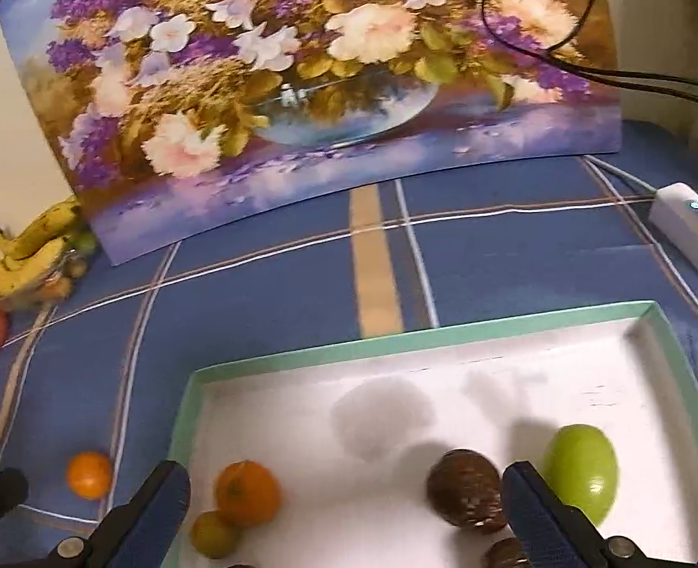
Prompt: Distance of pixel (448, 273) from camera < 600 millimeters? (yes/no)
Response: Yes

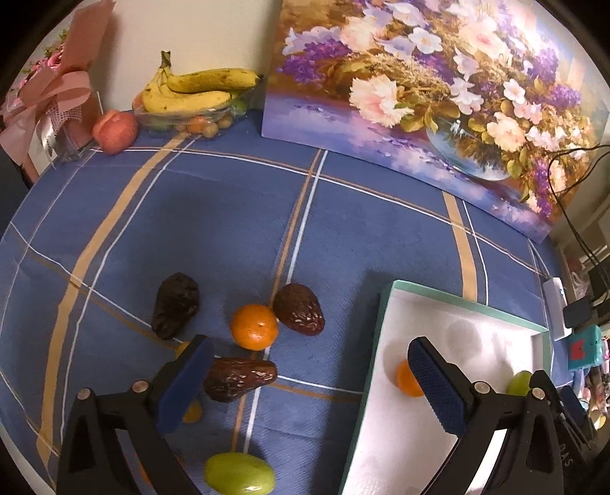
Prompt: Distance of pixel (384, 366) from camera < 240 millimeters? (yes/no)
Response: Yes

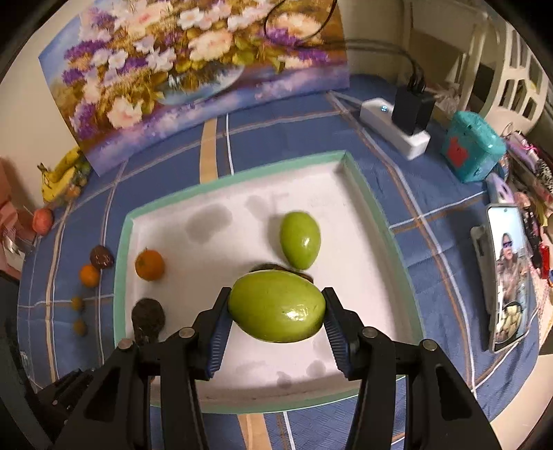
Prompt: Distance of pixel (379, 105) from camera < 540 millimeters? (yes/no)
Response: Yes

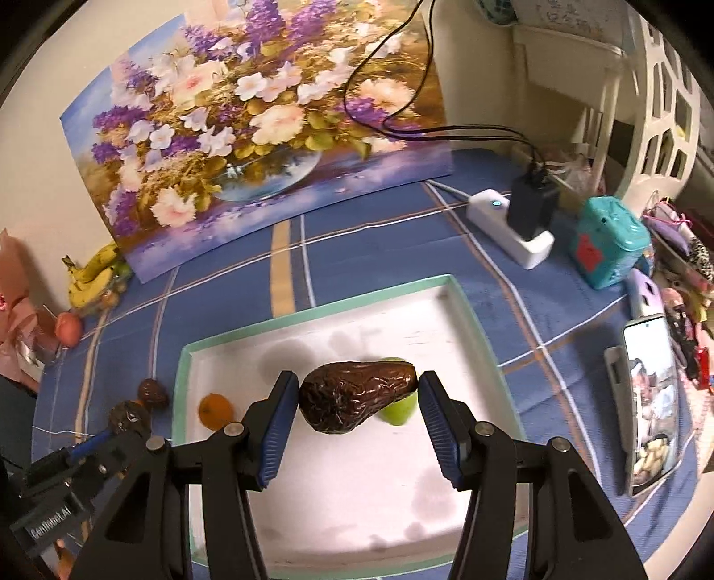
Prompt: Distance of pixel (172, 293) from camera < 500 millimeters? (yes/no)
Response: Yes

